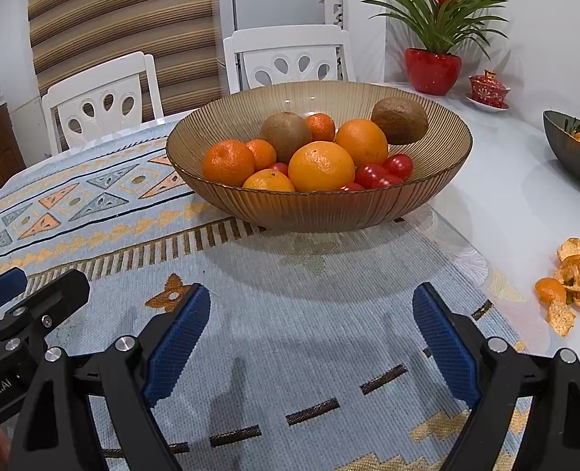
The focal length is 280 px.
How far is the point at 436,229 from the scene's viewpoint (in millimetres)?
209

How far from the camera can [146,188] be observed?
29.3 centimetres

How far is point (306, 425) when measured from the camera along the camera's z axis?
115mm

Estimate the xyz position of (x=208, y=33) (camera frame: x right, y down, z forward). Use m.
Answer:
(-0.526, -1.217, 1.363)

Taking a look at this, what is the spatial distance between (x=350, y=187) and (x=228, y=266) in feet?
0.355

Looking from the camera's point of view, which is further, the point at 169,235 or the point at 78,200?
the point at 78,200

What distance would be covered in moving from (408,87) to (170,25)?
149.6 cm

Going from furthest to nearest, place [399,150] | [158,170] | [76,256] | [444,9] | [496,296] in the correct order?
[444,9] → [158,170] → [399,150] → [76,256] → [496,296]

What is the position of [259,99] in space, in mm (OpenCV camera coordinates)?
(-40, -166, 320)

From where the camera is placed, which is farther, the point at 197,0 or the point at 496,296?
the point at 197,0

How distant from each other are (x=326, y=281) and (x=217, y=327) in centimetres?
7.6

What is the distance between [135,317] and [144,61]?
71.9 cm

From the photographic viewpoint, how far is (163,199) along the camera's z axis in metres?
0.274

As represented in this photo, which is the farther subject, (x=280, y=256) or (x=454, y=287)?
(x=280, y=256)

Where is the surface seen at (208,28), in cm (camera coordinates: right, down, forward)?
(-52.9, -124.6, 134.0)

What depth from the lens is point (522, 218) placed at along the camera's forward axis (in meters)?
0.227

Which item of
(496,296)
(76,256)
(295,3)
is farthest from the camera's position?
(295,3)

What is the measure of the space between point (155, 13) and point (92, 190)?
1620 millimetres

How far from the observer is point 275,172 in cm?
21.7

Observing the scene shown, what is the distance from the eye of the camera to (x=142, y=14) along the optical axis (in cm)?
113.5

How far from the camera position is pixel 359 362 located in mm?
138

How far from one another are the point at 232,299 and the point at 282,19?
1.195 meters

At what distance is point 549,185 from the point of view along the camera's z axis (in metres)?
0.269
